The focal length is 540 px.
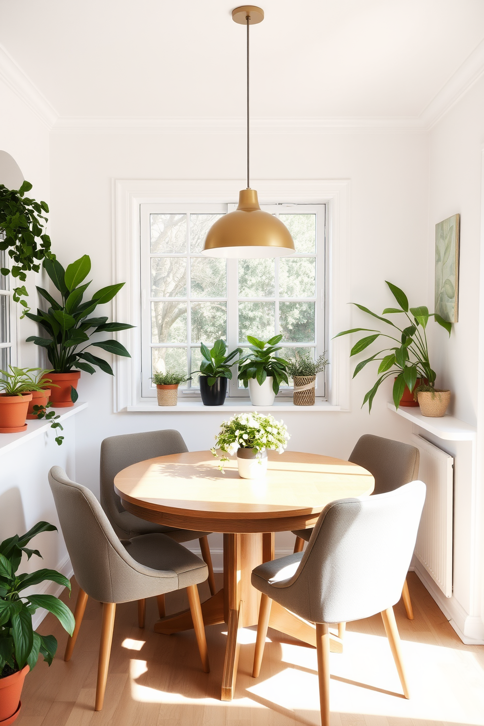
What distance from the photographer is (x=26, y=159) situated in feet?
9.69

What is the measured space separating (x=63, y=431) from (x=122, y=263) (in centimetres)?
109

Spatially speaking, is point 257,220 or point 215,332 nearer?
point 257,220

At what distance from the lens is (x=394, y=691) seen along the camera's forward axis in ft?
7.30

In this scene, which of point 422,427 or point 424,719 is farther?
point 422,427

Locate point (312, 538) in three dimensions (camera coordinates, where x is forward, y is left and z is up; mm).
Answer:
(1858, -243, -608)

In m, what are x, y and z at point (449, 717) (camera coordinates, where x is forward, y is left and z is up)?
(2.06, -0.79, -1.36)

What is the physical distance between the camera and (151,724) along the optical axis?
2027mm

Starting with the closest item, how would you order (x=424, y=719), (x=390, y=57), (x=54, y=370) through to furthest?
(x=424, y=719)
(x=390, y=57)
(x=54, y=370)

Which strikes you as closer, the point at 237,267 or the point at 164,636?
the point at 164,636

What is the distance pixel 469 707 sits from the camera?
2.12 meters

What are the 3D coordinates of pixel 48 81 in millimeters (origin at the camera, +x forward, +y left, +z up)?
(2789, 1008, 1465)

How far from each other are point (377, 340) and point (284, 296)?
69 centimetres

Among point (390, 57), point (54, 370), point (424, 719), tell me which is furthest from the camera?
point (54, 370)

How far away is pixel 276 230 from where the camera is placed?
85.2 inches

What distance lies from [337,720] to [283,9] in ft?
9.12

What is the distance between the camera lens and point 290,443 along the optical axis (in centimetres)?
344

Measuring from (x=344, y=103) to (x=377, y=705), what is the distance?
300 cm

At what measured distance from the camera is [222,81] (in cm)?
279

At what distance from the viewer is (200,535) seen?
277 cm

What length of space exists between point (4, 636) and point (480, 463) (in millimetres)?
2125

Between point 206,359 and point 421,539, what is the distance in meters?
1.67

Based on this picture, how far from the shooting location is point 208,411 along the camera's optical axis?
3381 mm
